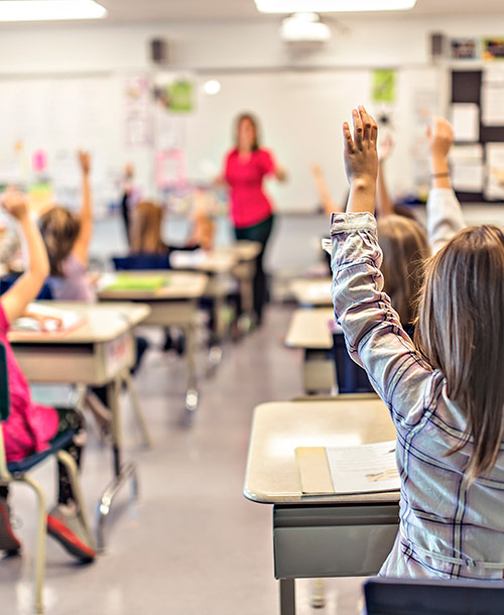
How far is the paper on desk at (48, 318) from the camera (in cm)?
277.0
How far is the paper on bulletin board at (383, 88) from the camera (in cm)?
671.1
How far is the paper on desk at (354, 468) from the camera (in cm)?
147.9
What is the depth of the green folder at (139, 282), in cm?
387.3
